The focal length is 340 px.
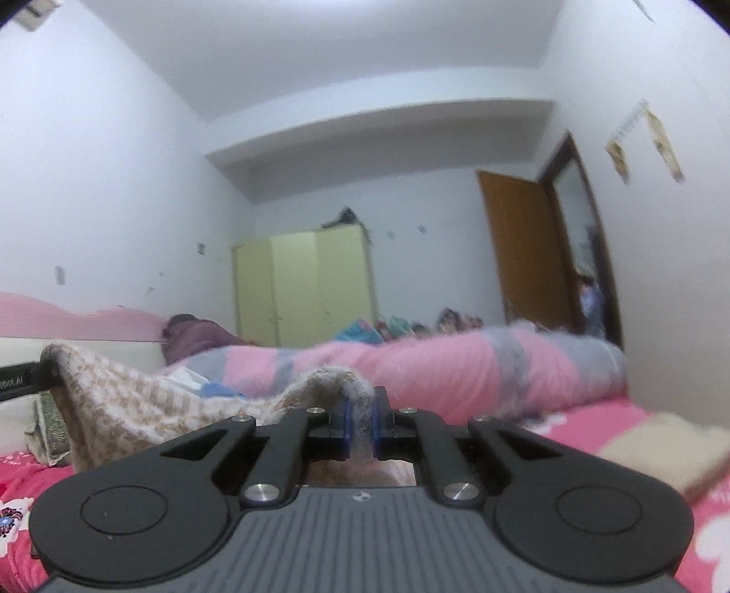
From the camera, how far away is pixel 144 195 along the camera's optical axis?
63.23 inches

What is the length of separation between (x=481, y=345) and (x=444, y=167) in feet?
7.748

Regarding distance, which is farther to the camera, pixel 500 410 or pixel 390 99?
pixel 390 99

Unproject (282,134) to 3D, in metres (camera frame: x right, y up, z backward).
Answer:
(-0.603, 1.321, -2.214)

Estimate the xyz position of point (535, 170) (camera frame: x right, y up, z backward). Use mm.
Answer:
(1582, 1312, -2640)

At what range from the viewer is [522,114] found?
2.082 meters

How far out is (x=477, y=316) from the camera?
8.699ft

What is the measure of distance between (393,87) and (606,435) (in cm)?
239.6

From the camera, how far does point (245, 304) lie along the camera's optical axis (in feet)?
8.295

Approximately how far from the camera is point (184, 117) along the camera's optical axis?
198.0 cm

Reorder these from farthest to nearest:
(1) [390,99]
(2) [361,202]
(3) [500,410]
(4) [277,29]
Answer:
(2) [361,202] > (1) [390,99] > (4) [277,29] > (3) [500,410]

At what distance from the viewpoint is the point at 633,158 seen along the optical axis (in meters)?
1.247

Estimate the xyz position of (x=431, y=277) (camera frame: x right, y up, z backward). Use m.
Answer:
(0.562, 0.292, -2.771)

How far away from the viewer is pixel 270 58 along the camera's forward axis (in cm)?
177.0

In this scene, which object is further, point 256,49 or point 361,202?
point 361,202

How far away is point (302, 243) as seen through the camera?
8.300 feet

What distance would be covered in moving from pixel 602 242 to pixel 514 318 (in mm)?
886

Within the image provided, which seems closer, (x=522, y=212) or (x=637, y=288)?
(x=637, y=288)

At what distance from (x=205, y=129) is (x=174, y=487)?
9.701ft

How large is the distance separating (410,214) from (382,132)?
841 mm

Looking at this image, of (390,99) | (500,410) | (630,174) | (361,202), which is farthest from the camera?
(361,202)

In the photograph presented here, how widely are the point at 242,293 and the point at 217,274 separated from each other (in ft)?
0.877

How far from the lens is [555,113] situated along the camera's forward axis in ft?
6.374
